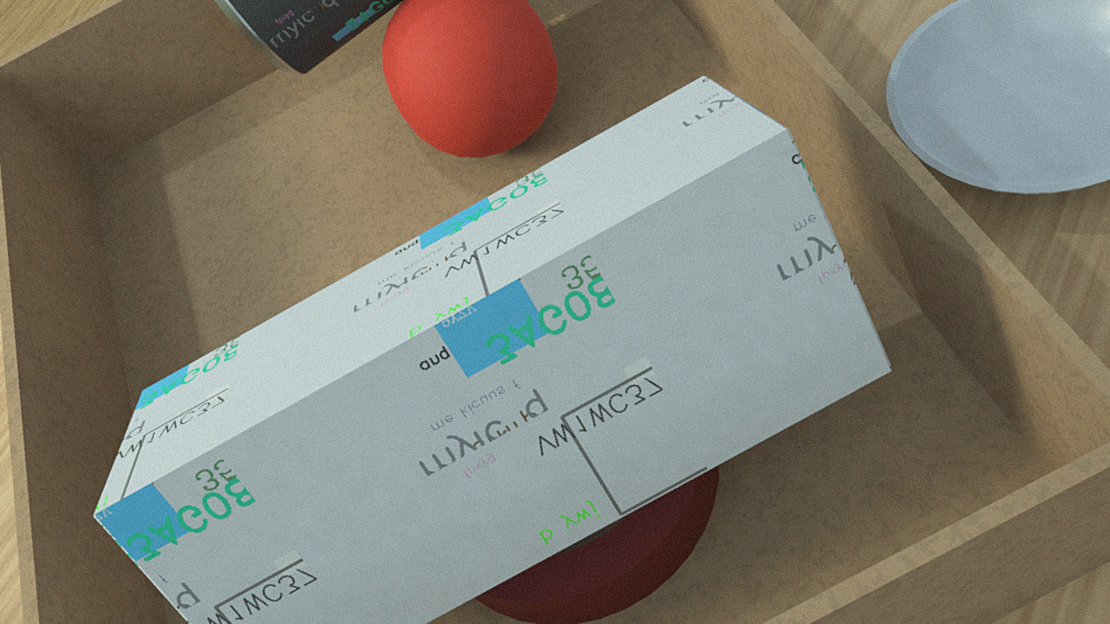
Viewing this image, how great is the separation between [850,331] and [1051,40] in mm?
196

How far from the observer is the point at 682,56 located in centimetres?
47.5

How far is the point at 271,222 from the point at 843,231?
0.254m

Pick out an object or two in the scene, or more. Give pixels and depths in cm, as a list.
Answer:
- bowl (1008, 94): 41.0 cm

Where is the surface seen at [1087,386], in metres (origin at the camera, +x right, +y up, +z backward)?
(0.133, -0.019, -0.273)

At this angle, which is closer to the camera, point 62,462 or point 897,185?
point 897,185

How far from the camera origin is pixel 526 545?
0.993 ft

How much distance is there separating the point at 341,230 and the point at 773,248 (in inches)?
9.91

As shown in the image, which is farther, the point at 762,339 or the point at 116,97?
the point at 116,97

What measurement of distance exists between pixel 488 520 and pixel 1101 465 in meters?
0.153

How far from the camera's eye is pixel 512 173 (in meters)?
0.468

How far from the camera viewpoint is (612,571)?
332 mm

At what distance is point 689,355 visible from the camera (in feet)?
0.945

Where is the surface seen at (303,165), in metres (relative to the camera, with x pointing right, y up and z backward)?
(-0.118, 0.068, -0.513)

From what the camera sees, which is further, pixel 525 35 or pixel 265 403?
pixel 525 35

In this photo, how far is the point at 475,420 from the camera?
0.285 metres

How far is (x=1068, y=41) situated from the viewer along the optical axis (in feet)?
1.351

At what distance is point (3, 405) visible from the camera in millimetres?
492
